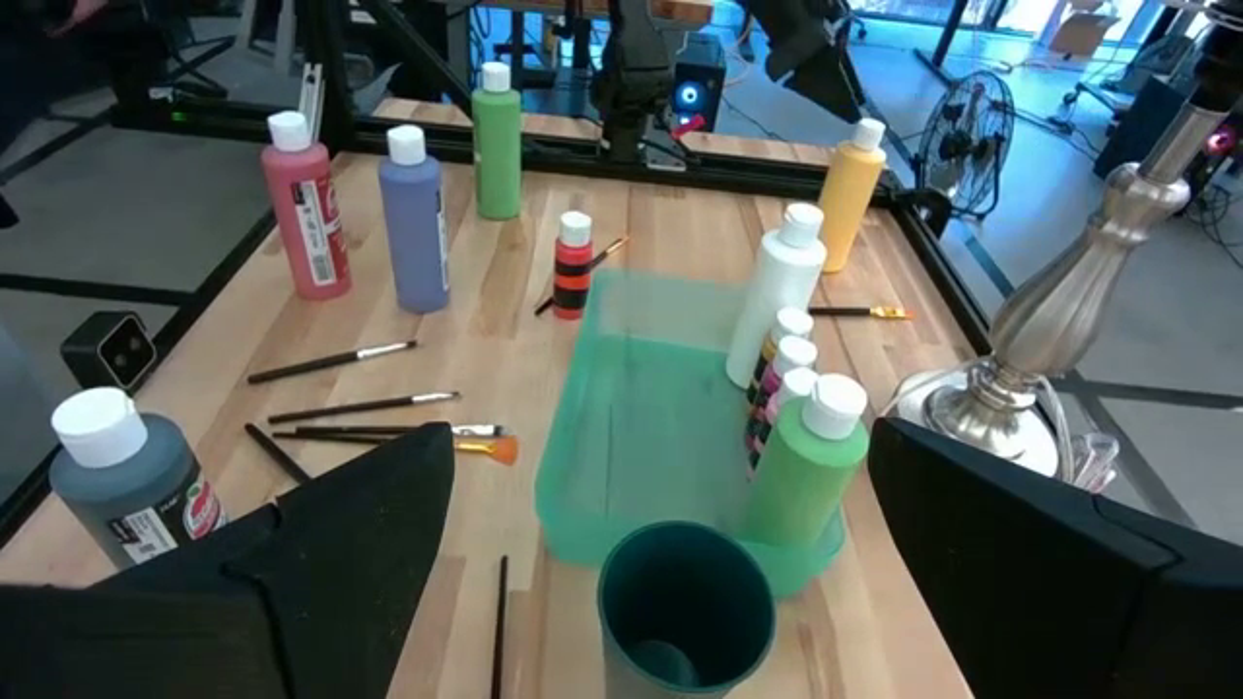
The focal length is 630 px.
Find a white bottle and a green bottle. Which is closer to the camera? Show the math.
White bottle: at (783, 280), depth: about 46.4 cm
Green bottle: at (494, 99), depth: about 62.7 cm
Depths: 46.4 < 62.7
Answer: white bottle
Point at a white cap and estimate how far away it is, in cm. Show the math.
Pixel: (98, 420)
Edge pixels: (81, 393), (119, 463)
Apparent span = sqrt((119 - 81)^2 + (463 - 393)^2) = 80 px
Actual span: about 3.3 cm
Distance = focal length * actual span / apparent span = 630 * 3.3 / 80 = 26.0 cm
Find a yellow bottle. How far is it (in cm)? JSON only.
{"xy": [857, 164], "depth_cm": 62.2}
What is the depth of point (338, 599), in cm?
6.9
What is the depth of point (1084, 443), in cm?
46.8
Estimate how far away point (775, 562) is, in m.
0.363
